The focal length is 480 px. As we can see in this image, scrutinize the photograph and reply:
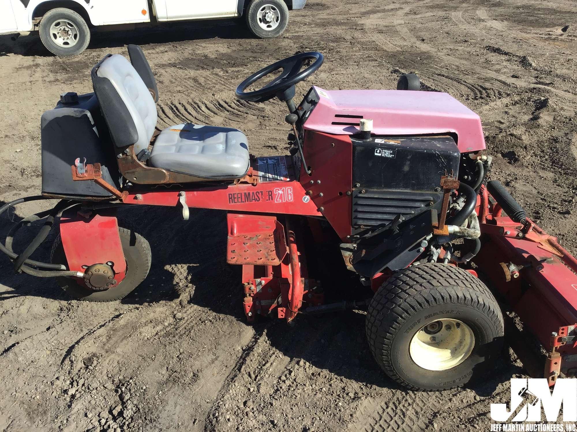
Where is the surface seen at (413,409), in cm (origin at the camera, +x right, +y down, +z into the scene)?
(76, 117, 288)

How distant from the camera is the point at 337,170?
116 inches

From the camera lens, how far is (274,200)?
314 centimetres

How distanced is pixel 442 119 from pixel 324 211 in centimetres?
93

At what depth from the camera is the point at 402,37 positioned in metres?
9.91

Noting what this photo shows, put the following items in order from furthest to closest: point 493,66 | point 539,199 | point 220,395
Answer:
point 493,66 > point 539,199 > point 220,395

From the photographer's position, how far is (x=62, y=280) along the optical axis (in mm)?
3518

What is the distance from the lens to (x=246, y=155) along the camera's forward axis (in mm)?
3225

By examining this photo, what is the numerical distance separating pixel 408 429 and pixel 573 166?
3949 mm

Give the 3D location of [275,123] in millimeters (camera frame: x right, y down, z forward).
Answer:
(-178, -1259, 6473)

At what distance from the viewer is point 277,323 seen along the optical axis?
3.46 m

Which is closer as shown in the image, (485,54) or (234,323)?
(234,323)

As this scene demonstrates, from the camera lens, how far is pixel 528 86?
23.8ft

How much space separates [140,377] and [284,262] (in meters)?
1.19

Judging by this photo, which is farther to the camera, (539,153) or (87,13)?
(87,13)

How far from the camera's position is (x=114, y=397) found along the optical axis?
9.74 feet

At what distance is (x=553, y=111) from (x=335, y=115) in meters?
4.72

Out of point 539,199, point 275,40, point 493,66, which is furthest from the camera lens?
point 275,40

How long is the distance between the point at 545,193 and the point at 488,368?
2.69 metres

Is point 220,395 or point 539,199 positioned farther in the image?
point 539,199

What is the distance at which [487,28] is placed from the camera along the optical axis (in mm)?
10430

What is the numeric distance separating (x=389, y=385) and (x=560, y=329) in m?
1.05

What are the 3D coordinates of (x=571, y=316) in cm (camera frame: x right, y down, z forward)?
(161, 57, 271)
